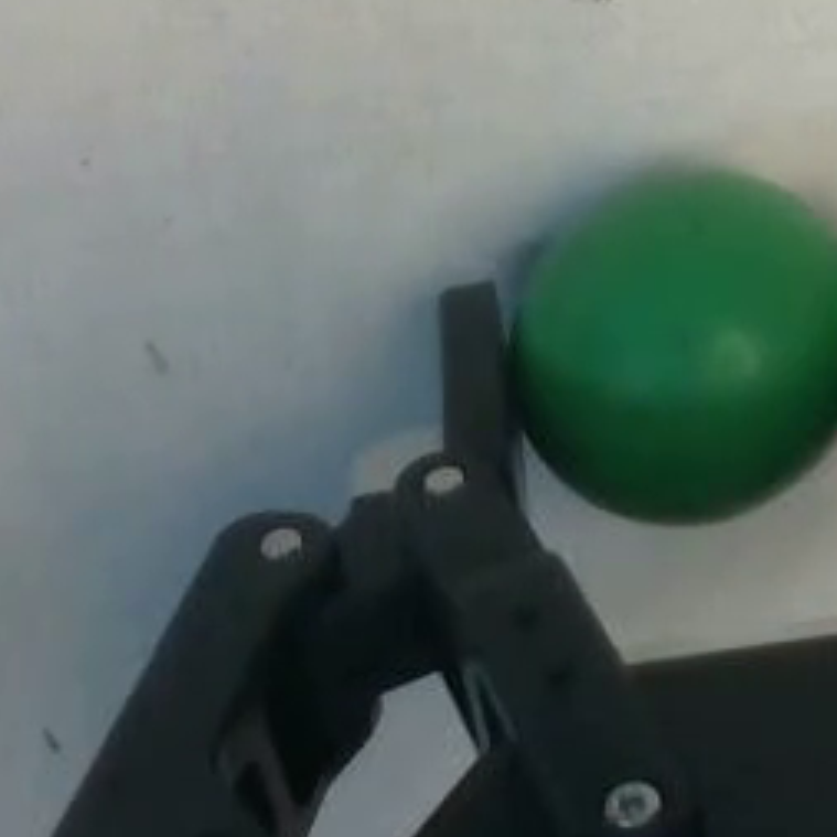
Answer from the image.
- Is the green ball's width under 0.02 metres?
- no
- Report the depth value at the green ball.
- It's roughly 0.228 metres from the lens.
